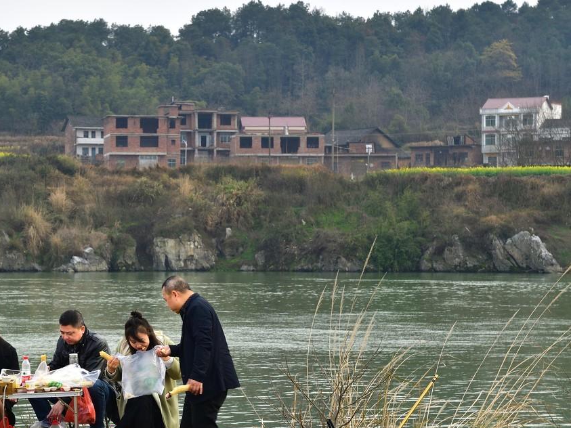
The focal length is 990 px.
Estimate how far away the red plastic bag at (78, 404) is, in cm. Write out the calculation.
Edge pixels: (83, 387), (83, 424)
Actual size ≈ 28.4 cm
Apparent size = 424 - 387 = 37 px
Depth = focal length * actual size / apparent size = 990 * 28.4 / 37 = 759.9 cm
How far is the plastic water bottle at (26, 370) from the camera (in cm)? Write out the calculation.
Edge pixels: (23, 355), (26, 386)
Actual size ≈ 23.2 cm
Apparent size = sqrt((26 - 23)^2 + (386 - 355)^2) = 31 px
Depth = focal length * actual size / apparent size = 990 * 23.2 / 31 = 740.9 cm
